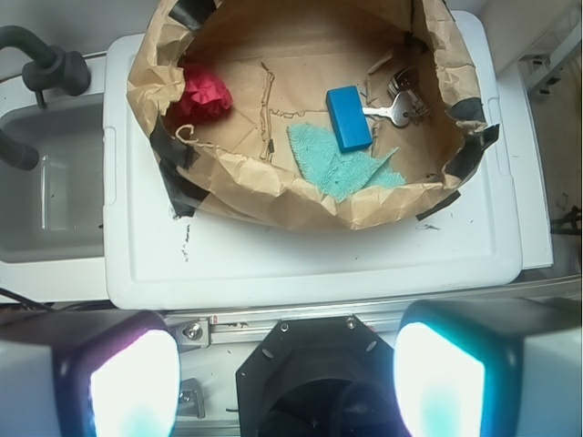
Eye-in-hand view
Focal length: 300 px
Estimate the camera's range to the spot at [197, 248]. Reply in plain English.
The z-distance from the camera to the spot at [197, 248] is 29.5 cm.
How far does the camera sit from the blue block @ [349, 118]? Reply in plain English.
The image puts the blue block @ [349, 118] at a depth of 28.6 cm.
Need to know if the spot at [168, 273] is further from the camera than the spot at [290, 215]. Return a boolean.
True
